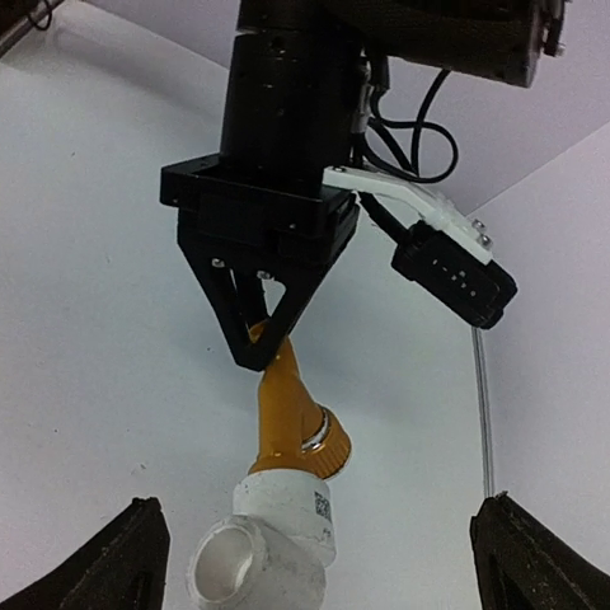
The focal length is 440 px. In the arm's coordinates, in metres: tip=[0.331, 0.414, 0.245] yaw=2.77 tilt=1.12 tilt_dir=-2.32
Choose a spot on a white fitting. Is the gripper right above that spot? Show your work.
White fitting: at (273, 524)
Spot straight below the gripper: (243, 526)
Offset right in the picture ≈ 0.011 m
Offset up in the picture ≈ 0.002 m
Picture right, in the arm's axes = (cos(yaw), sin(yaw)) = (cos(2.77), sin(2.77)) = (-0.932, 0.363)
Picture up, in the arm's axes = (-sin(yaw), cos(yaw)) = (-0.363, -0.932)
Move = offset right × picture right + offset up × picture up = 0.011 × (-0.932, 0.363) + 0.002 × (-0.363, -0.932) = (-0.011, 0.002) m
New position = tip + move = (0.331, 0.414) + (-0.011, 0.002) = (0.320, 0.416) m
Length of the move = √((-0.011)² + 0.002²) = 0.011 m
Lined up (within 0.02 m)? 0.011 < 0.02, so yes
